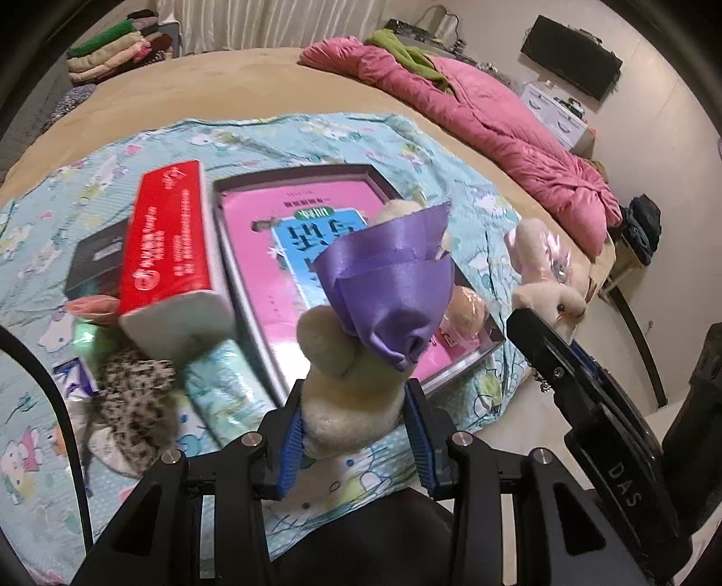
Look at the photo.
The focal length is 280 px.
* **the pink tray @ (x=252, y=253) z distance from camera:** 26.1 cm
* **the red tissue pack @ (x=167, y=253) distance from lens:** 15.0 cm
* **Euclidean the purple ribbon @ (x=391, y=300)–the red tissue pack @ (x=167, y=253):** 16.3 cm
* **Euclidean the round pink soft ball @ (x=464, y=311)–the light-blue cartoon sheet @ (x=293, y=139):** 40.5 cm
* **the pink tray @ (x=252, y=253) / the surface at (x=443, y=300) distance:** 23.2 cm
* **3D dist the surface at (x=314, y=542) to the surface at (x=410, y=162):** 55.1 cm
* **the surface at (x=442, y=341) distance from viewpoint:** 27.2 cm
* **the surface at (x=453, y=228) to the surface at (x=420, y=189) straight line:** 7.4 cm
